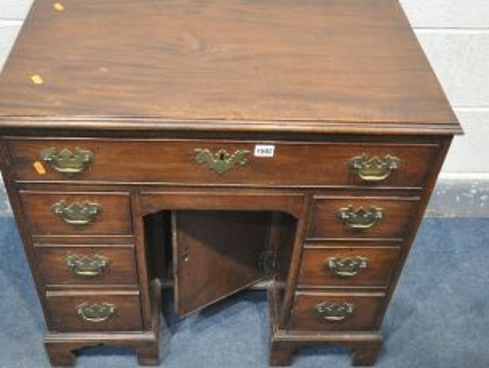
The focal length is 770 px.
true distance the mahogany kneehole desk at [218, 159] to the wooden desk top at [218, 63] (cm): 18
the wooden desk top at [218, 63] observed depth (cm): 137
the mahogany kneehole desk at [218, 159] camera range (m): 1.32
